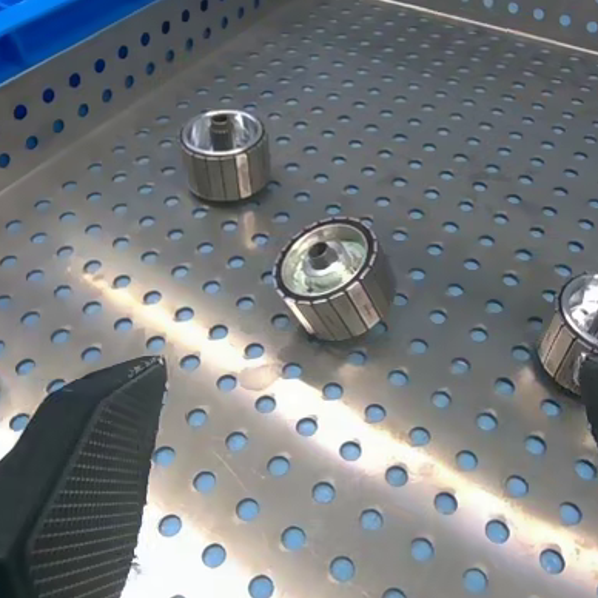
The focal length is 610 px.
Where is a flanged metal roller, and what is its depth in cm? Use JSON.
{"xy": [335, 281], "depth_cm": 21.5}
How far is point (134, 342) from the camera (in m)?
0.230
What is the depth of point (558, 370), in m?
0.209
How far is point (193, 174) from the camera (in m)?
0.274
